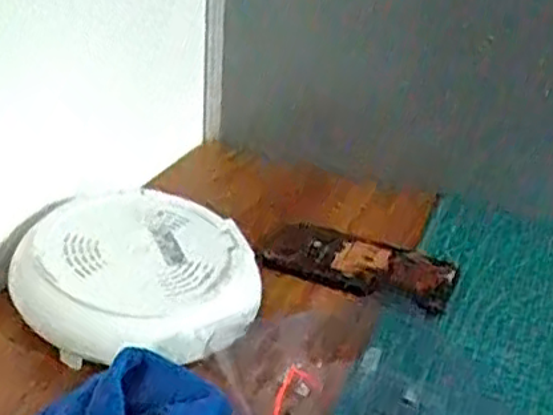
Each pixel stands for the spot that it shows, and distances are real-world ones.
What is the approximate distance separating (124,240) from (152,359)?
0.176m

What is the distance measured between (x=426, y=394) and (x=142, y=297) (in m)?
0.222

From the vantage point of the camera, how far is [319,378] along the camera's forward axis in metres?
0.571

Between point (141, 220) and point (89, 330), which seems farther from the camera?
point (141, 220)

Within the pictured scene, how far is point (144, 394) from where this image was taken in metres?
0.460

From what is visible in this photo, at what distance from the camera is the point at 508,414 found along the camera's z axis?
0.557m

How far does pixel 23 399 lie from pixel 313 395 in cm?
21.4

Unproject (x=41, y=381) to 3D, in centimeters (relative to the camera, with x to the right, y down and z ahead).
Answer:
(-17.5, 13.0, 56.6)

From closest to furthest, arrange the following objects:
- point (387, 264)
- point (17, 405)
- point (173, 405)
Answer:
1. point (173, 405)
2. point (17, 405)
3. point (387, 264)

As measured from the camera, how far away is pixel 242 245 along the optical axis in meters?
0.664

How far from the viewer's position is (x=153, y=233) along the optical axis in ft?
2.208

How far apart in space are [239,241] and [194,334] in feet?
0.416

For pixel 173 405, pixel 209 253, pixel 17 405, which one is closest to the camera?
pixel 173 405

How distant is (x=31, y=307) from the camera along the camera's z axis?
57.7cm

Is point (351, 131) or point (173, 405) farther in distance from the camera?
point (351, 131)

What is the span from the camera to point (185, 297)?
0.593 meters

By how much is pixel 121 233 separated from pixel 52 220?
59 mm

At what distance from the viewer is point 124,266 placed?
608 millimetres

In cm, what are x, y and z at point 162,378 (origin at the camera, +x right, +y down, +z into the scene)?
(-7.1, 10.7, 47.5)

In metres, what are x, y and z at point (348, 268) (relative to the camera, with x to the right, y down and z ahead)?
(0.065, 0.055, 0.693)

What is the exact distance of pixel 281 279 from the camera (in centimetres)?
70.9

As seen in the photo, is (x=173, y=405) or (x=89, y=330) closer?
(x=173, y=405)

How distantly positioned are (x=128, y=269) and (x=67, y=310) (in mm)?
63
